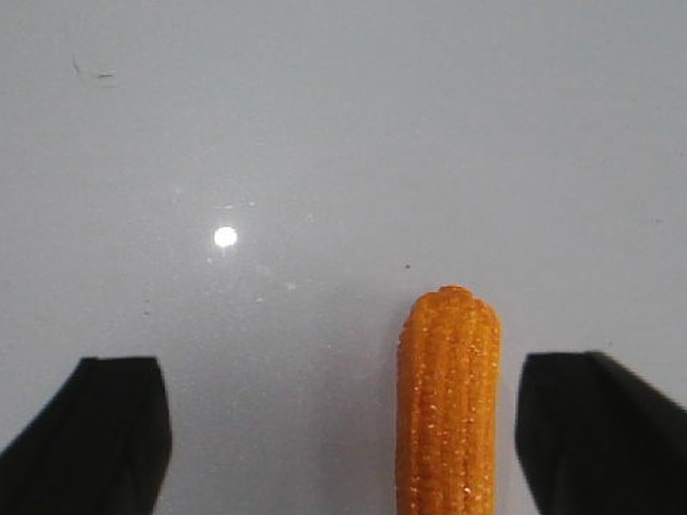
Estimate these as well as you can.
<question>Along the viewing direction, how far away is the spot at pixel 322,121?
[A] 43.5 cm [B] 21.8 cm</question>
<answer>A</answer>
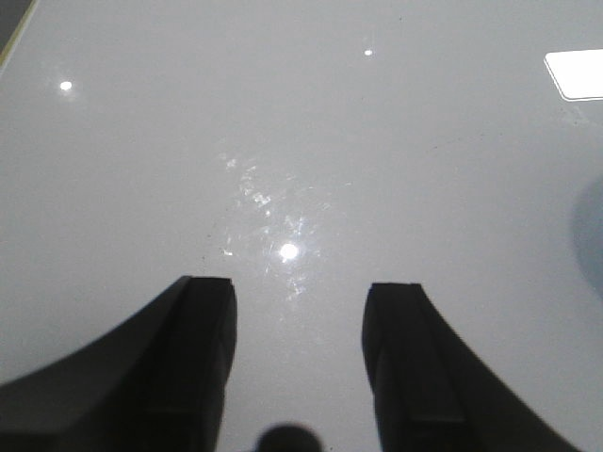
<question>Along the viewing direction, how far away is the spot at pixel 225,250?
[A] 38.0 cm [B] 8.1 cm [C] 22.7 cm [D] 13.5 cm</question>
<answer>A</answer>
